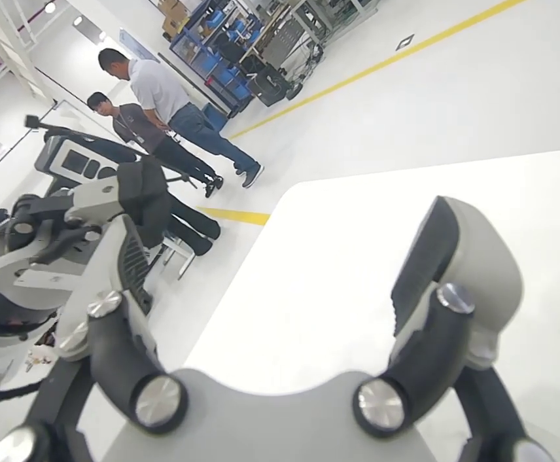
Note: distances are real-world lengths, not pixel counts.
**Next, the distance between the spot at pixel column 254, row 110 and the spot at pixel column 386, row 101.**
roughly 3.20m

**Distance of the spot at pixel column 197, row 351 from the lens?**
roughly 0.58m

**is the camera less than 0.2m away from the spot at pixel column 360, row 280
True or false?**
false

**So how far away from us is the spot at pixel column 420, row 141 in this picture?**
roughly 1.49m

